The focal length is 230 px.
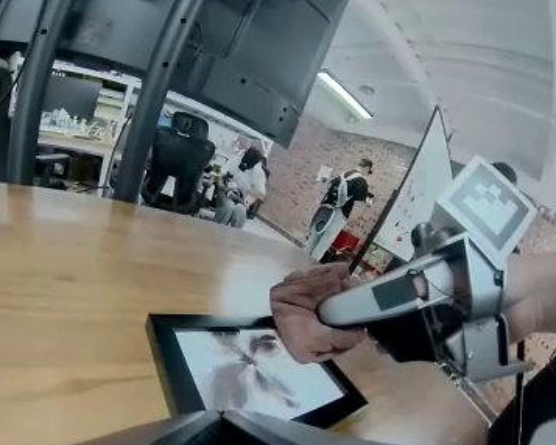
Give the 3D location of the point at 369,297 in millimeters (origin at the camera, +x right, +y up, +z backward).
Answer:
(72, -54, -176)

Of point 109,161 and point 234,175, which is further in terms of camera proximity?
point 234,175

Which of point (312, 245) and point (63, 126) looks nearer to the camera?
point (63, 126)

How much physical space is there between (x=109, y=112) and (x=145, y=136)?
103.58 inches

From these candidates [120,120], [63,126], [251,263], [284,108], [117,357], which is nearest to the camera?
[117,357]

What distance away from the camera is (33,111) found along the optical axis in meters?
0.264

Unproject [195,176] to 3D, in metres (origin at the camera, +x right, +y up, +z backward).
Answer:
(-0.675, 0.414, -1.970)

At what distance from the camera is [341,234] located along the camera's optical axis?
380.2 cm

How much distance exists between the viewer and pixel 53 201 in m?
0.261

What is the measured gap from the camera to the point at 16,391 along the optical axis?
46mm

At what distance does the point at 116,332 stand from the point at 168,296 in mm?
69

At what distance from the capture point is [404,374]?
259 mm

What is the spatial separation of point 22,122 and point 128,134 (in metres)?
0.187

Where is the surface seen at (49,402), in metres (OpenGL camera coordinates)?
(-0.103, -0.077, -0.053)

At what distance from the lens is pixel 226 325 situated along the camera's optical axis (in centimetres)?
16.9

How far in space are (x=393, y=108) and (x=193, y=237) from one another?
404.6cm

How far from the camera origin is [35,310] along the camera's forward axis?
9.4cm

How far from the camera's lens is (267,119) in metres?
0.662

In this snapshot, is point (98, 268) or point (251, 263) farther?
point (251, 263)

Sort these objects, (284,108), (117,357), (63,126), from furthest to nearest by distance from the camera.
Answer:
(63,126) > (284,108) > (117,357)

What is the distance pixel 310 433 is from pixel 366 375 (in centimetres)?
18.2

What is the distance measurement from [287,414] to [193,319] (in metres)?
0.094

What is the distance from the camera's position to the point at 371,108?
3758mm
